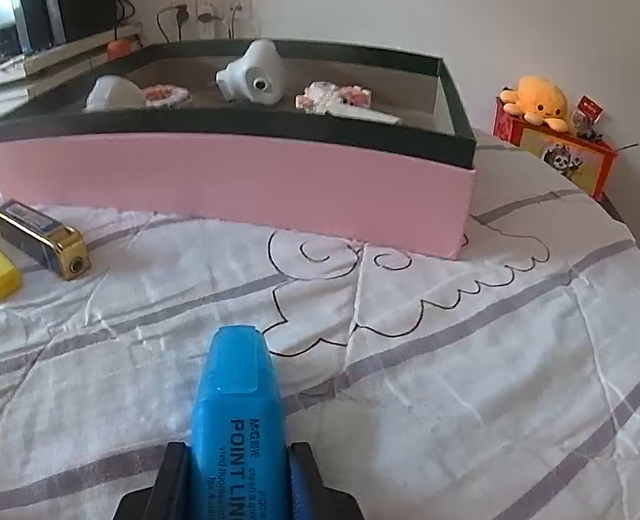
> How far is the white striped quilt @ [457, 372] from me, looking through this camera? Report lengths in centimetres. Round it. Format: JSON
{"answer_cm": 14}
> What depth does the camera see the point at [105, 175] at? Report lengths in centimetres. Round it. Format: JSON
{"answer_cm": 21}
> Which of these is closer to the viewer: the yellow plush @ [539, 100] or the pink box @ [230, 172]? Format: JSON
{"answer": "pink box"}
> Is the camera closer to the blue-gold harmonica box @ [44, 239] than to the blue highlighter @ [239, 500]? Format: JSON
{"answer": false}
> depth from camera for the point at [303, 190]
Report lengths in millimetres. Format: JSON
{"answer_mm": 199}
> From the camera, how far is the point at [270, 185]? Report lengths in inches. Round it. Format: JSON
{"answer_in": 8}
